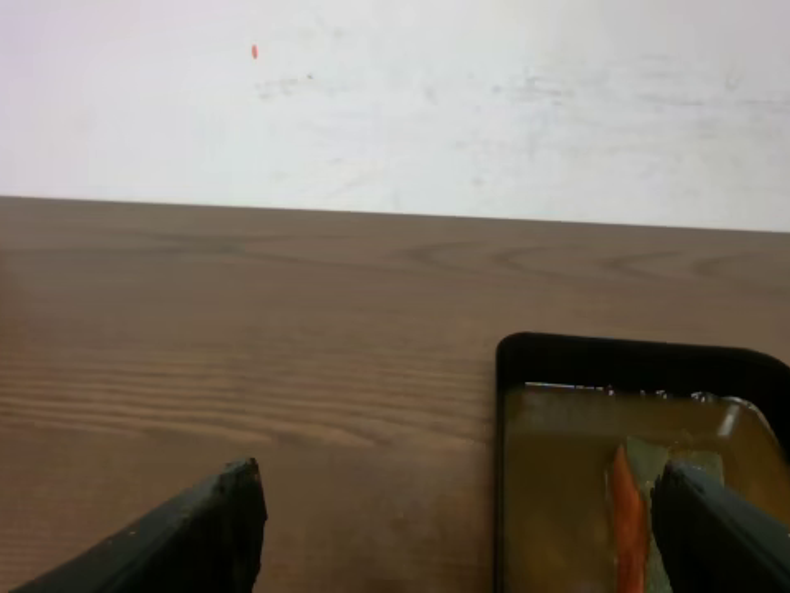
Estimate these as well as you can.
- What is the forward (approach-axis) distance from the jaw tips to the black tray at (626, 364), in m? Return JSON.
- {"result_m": 0.232}
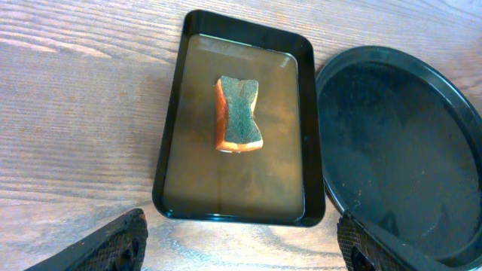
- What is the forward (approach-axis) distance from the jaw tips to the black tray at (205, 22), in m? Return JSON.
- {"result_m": 0.312}
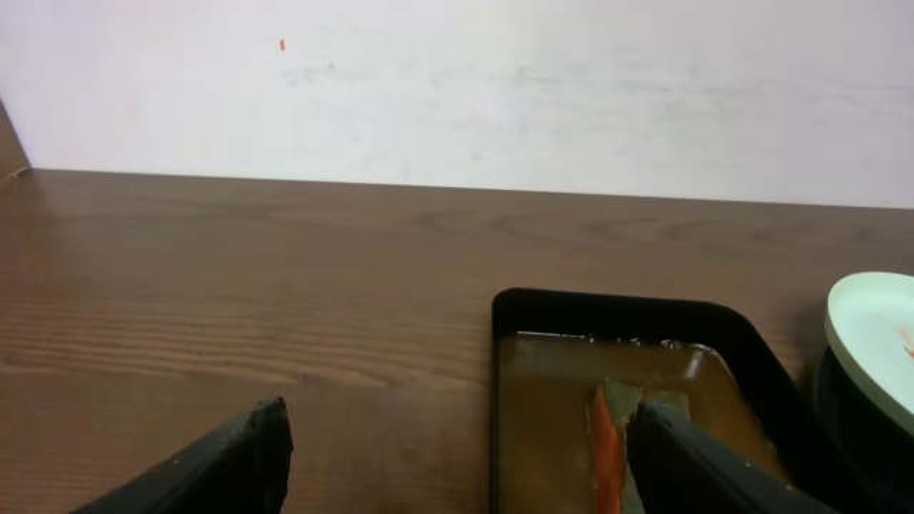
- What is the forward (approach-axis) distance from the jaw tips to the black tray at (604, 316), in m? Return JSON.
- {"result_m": 0.232}
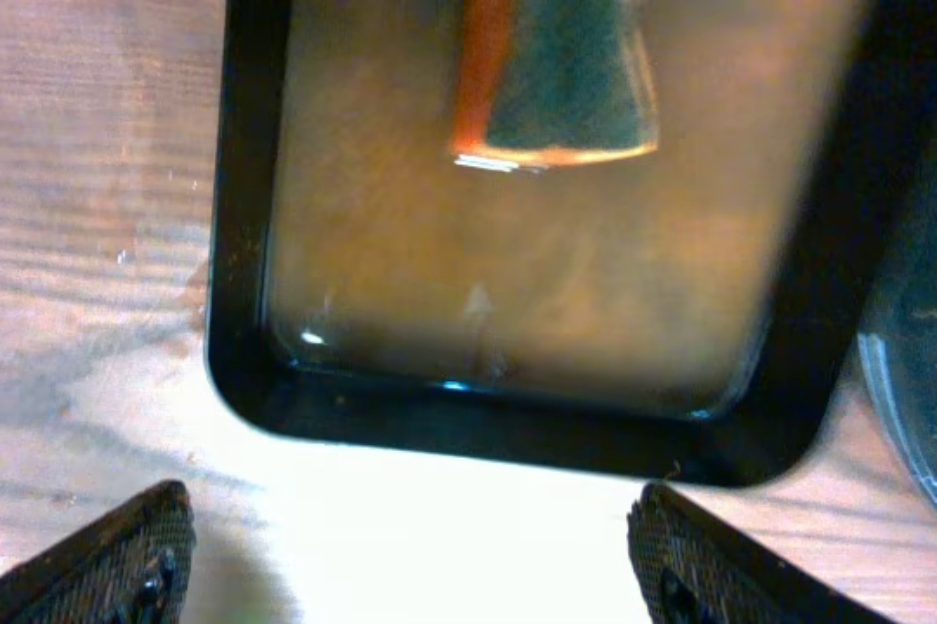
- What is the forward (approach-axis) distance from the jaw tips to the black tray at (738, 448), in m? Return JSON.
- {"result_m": 0.080}
